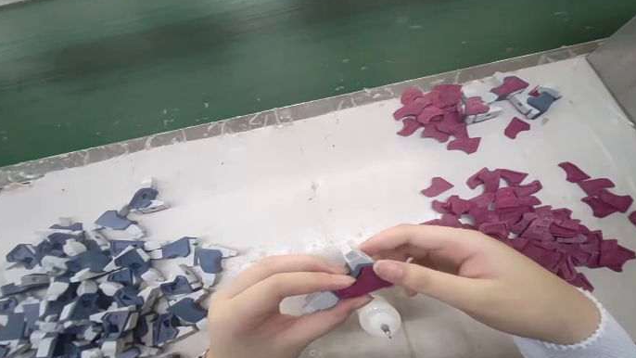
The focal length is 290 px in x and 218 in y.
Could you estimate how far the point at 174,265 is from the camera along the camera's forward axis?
1.031 ft

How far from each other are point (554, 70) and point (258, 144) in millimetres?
386

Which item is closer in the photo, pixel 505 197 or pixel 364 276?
pixel 364 276

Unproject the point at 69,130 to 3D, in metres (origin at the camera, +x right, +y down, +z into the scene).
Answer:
(-0.350, -0.088, 0.426)

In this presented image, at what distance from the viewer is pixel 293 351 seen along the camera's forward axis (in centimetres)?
16.2

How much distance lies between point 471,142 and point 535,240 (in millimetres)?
158

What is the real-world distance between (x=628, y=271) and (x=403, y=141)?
0.968 feet

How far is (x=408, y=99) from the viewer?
15.08 inches

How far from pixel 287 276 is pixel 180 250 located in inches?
8.30

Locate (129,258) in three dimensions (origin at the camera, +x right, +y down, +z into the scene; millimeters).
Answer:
(-208, 117, 306)

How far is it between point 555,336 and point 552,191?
245 mm

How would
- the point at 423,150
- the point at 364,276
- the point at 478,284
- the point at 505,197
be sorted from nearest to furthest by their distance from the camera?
1. the point at 478,284
2. the point at 364,276
3. the point at 505,197
4. the point at 423,150

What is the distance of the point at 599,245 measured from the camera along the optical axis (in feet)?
0.945

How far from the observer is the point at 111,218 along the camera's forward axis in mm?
339

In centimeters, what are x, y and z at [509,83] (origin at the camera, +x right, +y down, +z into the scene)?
(22.4, -14.5, 36.4)

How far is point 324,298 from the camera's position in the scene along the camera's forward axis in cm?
16.7

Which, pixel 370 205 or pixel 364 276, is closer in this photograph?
pixel 364 276

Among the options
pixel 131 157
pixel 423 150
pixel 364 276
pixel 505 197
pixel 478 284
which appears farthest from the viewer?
pixel 131 157

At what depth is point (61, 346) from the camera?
0.867ft

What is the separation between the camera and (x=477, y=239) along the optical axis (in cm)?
16.6

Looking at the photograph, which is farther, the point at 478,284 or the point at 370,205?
the point at 370,205

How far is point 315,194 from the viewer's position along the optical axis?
1.131 ft

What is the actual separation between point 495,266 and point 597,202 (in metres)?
0.262
